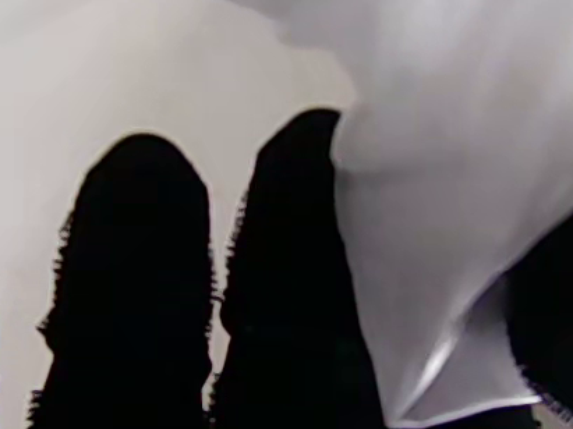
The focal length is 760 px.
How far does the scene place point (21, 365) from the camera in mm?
606

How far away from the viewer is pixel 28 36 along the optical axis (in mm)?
547

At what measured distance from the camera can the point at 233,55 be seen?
0.609 m

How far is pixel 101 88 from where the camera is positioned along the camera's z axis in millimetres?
576

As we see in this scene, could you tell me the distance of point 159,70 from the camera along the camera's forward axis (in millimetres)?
590

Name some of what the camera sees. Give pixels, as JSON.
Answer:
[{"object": "white glove", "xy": [459, 7]}]

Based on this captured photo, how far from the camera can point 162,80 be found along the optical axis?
593mm

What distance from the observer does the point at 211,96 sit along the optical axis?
2.006ft

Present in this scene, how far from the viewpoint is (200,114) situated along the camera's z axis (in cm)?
61.1
